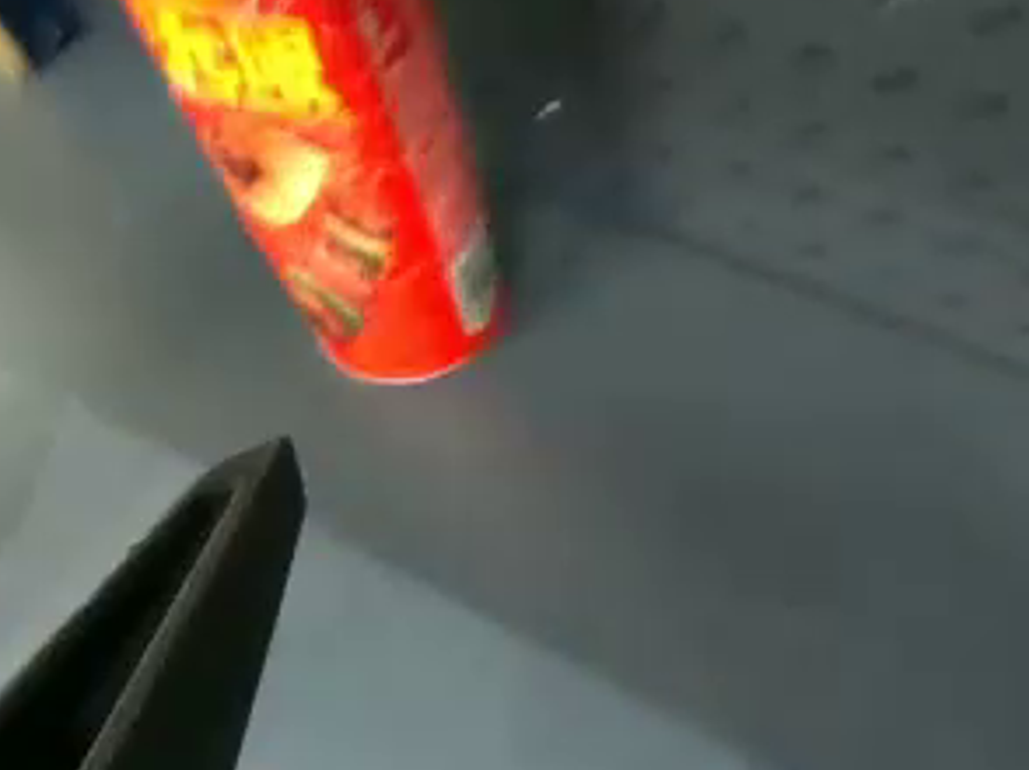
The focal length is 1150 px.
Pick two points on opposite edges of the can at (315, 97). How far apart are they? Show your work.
Physical span ~ 7.3 cm
Endpoints: (207, 158), (437, 30)
Apparent span = sqrt((437 - 207)**2 + (158 - 30)**2) = 263 px
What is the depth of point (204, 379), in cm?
39.5
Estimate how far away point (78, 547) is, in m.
0.361
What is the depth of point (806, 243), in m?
0.376
